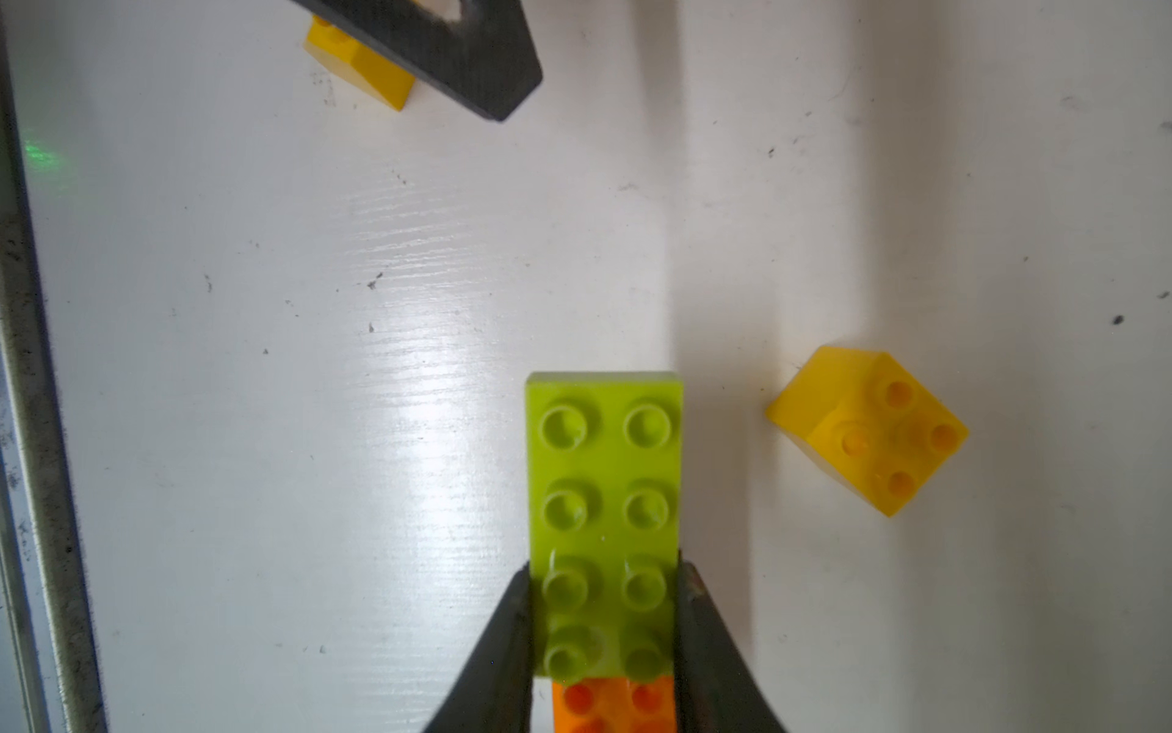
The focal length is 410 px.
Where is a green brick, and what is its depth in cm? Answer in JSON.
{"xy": [602, 456], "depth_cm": 7.9}
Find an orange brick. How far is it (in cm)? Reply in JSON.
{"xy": [611, 703], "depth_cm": 8.8}
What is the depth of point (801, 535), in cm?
15.9
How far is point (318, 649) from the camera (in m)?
0.167
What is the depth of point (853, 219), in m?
0.149
